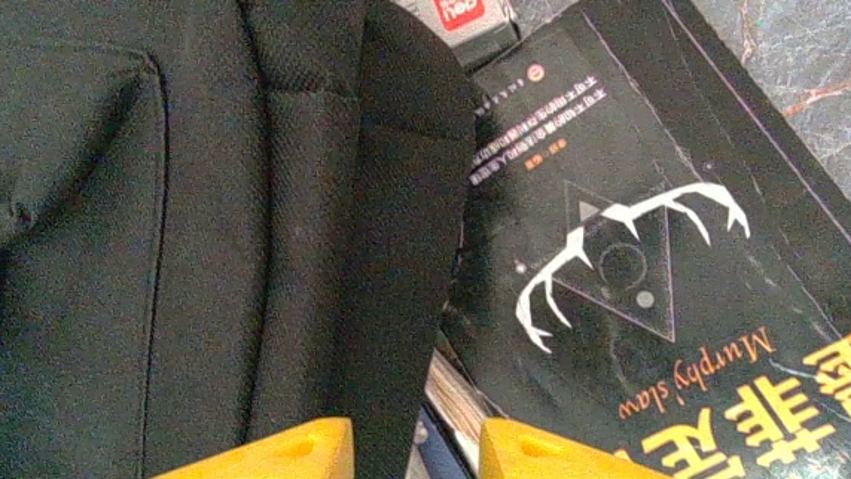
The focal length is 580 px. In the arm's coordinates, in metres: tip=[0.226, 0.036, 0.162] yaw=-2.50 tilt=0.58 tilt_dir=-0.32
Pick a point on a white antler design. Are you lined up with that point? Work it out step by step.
White antler design: at (576, 243)
Where the gripper would land: (543, 325)
Error right in the image ~ 0.011 m
Error up in the image ~ 0.032 m
Image right, in the arm's axes = (cos(yaw), sin(yaw)) = (cos(-2.50), sin(-2.50)) = (-0.801, -0.598)
Image up, in the arm's axes = (-sin(yaw), cos(yaw)) = (0.598, -0.801)
Move = error right * image right + error up * image up = 0.011 * (-0.801, -0.598) + 0.032 * (0.598, -0.801) = (0.010, -0.032) m
Target = tip + move = (0.226, 0.036) + (0.010, -0.032) = (0.236, 0.004) m
Distance to move = sqrt(0.010**2 + (-0.032)**2) = 0.034 m
Lined up (within 0.02 m)? 0.034 >= 0.02, so no
